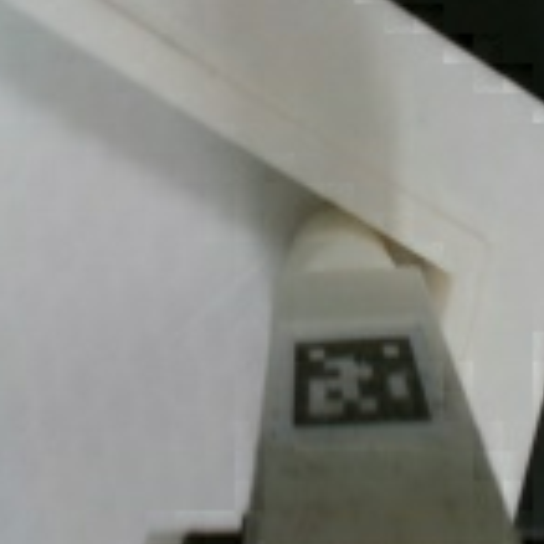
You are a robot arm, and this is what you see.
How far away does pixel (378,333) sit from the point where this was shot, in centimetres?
9.2 centimetres.
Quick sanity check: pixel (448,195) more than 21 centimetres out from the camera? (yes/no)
No.
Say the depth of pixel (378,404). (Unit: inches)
3.1 inches.
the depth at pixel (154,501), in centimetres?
16.9 centimetres.
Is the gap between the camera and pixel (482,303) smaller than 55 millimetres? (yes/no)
No.
